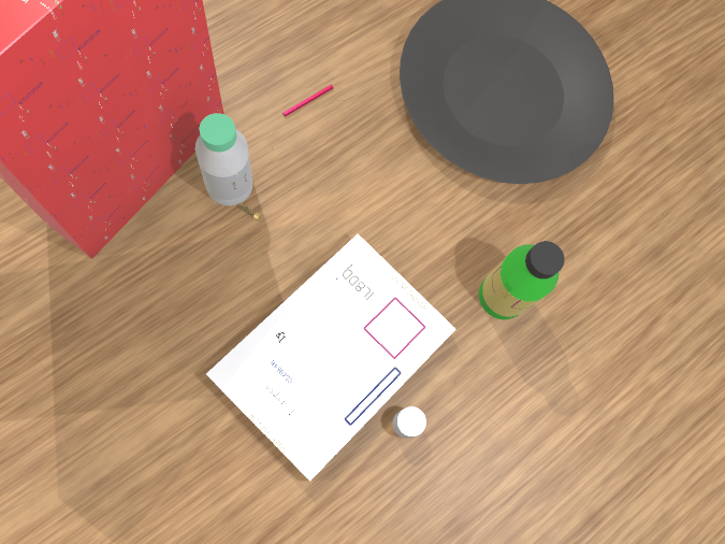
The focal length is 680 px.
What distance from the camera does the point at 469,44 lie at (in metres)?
0.77

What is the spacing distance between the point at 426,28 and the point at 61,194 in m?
0.42

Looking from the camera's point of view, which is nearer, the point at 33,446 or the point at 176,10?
the point at 176,10

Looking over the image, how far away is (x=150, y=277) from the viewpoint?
66.1 centimetres

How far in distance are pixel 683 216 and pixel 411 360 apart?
35.4cm

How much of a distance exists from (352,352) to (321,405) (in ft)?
0.19

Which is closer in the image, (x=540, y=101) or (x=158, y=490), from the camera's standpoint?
(x=158, y=490)

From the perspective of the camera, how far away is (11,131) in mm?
446

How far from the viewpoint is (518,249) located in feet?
1.98

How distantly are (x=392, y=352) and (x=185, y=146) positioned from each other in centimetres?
28.5

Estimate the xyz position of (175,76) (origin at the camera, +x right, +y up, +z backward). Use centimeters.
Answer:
(-15.5, 16.2, -57.5)

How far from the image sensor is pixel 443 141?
716 mm

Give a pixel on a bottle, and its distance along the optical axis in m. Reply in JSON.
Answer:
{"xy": [521, 280], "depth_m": 0.589}

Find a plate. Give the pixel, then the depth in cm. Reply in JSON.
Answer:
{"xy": [506, 85], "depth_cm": 75.8}

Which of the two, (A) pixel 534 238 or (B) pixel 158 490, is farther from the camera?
(A) pixel 534 238

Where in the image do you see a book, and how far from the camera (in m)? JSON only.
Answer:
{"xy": [331, 356], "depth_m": 0.633}

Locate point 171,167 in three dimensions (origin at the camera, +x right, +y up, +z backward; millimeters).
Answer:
(-187, 103, -677)

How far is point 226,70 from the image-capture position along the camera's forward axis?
28.81 inches

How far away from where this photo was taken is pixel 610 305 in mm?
700

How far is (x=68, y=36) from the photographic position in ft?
1.42
